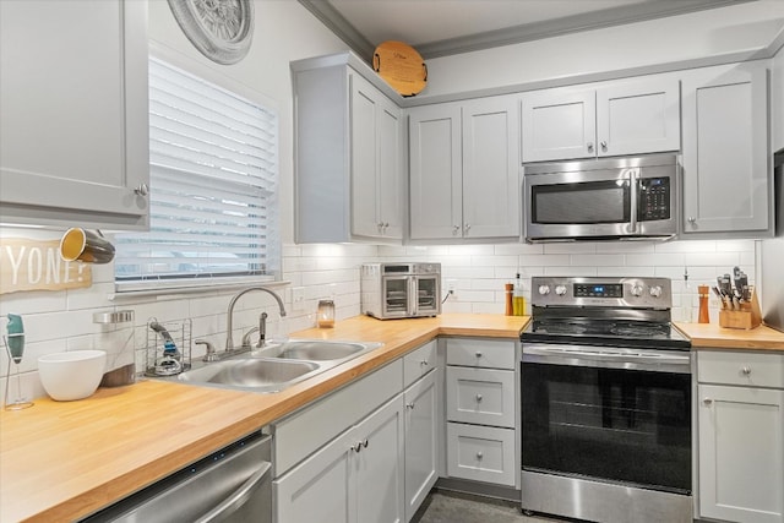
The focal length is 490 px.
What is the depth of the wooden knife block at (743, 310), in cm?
254.5
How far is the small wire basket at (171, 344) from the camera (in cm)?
173.3
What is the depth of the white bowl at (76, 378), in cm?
134.6
